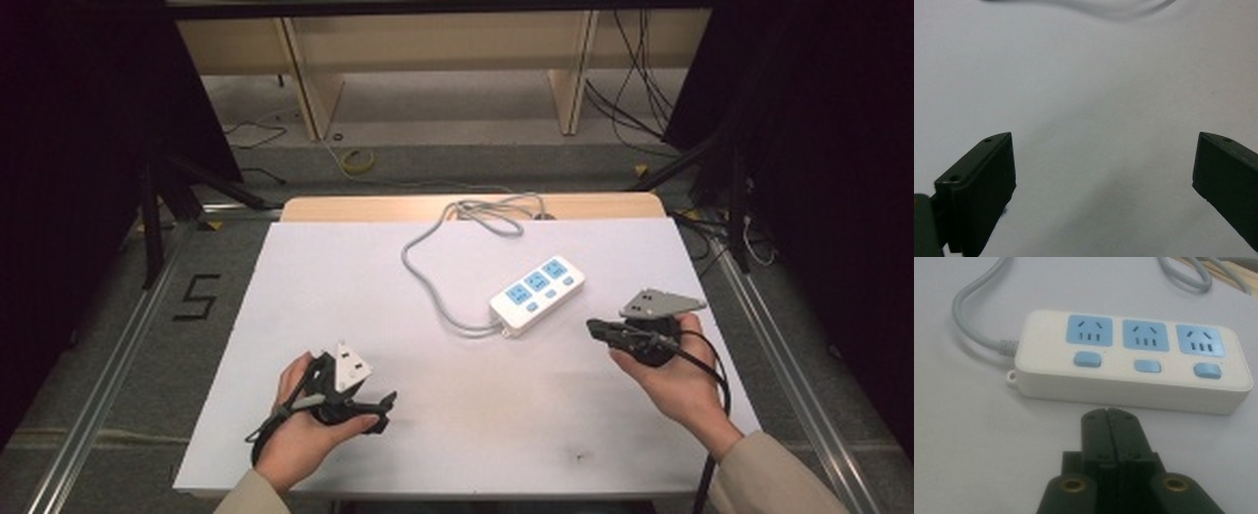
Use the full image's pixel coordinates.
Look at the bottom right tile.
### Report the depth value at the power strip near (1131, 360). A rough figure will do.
218 mm

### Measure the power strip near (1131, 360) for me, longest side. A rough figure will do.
165 mm

